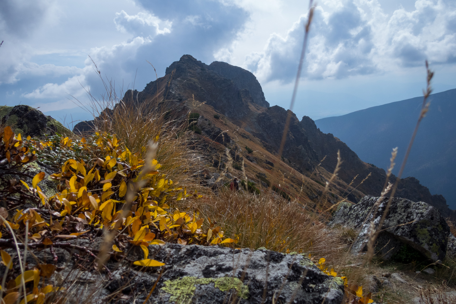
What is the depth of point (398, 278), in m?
3.771
